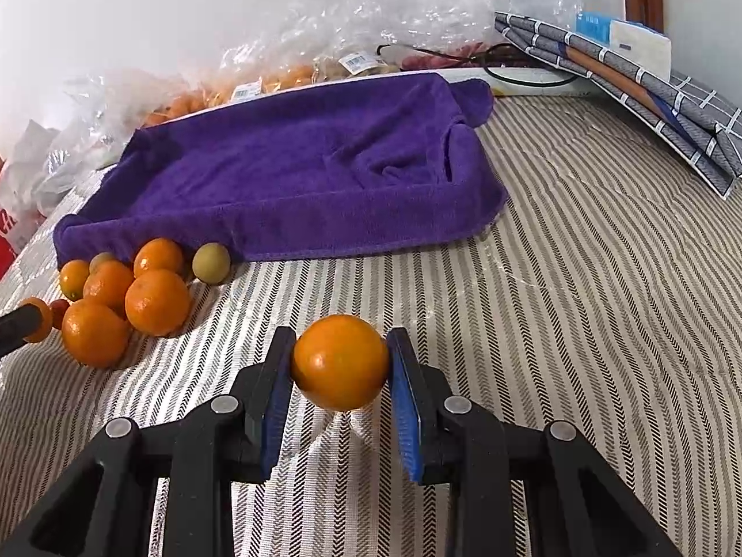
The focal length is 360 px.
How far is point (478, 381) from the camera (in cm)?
13.0
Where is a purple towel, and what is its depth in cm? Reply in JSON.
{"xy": [364, 166], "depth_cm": 24.8}
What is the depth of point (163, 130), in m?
0.38
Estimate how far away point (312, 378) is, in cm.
9.6
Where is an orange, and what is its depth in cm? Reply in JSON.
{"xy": [341, 355], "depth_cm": 9.7}
